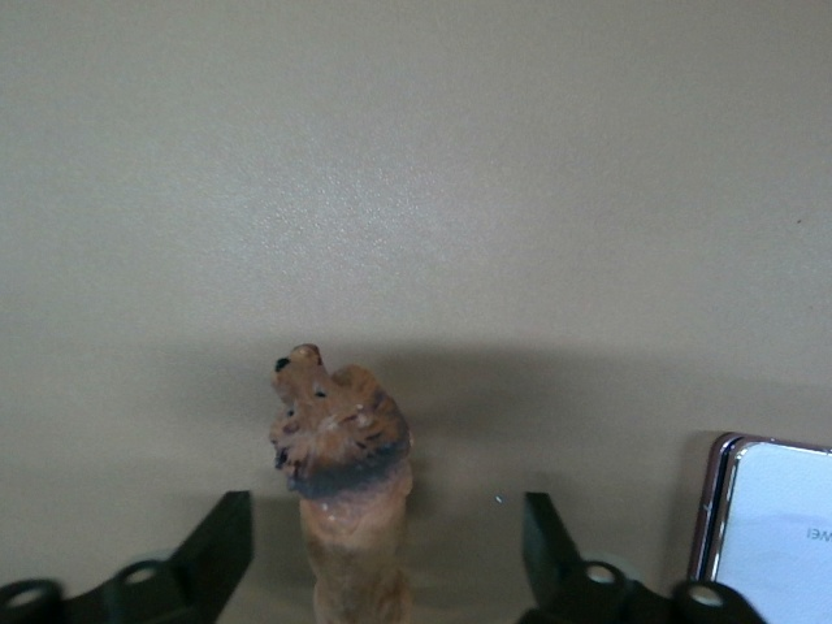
Measured directly from the gripper's fingertips, is the phone more than 6.2 centimeters away? Return a boolean.
true
Which way does the phone need to move relative to the camera to reach the lion statue, farther or closer?
closer
quick one: does the phone move right or left to get to the lion statue?
left
